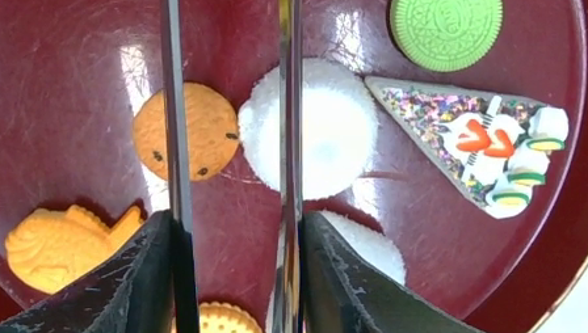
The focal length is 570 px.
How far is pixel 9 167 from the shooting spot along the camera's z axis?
22.9 cm

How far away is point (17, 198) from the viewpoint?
0.233 m

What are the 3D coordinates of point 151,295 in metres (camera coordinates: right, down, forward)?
(-0.024, 0.022, 0.096)

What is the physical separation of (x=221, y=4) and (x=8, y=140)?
0.342 feet

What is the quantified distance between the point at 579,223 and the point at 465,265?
0.167 feet

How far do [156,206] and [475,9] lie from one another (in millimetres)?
153

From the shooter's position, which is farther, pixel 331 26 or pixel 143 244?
pixel 331 26

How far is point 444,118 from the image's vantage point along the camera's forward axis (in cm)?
21.4

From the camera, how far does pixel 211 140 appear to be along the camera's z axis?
23.0cm

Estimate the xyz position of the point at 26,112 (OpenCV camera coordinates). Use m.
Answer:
(-0.109, -0.022, 0.224)

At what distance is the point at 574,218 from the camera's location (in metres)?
0.253

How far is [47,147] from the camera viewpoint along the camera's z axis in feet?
0.751

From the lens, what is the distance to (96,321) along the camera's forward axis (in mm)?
77

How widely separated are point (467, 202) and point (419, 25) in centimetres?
8.4

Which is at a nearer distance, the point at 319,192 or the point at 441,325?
the point at 441,325

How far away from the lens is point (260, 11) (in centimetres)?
22.6

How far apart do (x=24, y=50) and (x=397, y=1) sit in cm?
15.0

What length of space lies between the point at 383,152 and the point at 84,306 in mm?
180

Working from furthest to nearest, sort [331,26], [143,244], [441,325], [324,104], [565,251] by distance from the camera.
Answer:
[565,251] → [331,26] → [324,104] → [143,244] → [441,325]

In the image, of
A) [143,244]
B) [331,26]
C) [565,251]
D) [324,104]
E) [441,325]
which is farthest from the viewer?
[565,251]

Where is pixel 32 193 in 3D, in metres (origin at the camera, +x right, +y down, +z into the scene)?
(-0.111, 0.011, 0.233)

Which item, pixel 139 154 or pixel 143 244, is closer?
pixel 143 244

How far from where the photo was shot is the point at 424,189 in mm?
254
